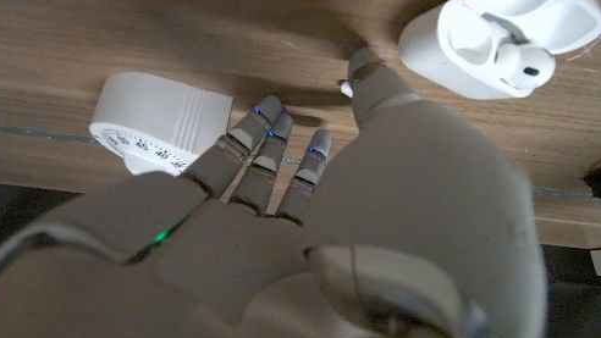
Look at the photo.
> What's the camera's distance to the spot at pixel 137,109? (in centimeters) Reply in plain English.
Measured from the camera, the spot at pixel 137,109 is 16.3 cm away.
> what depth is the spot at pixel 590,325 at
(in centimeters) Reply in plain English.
The distance between the lens and the spot at pixel 590,325 is 54.1 cm.
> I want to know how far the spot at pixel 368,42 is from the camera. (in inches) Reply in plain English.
Along the camera's viewing axis, the spot at pixel 368,42 is 5.1 in out.
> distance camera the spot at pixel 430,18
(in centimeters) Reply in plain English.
The depth of the spot at pixel 430,18 is 10.0 cm.
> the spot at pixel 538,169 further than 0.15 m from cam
yes
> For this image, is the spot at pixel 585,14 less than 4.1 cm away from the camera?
no
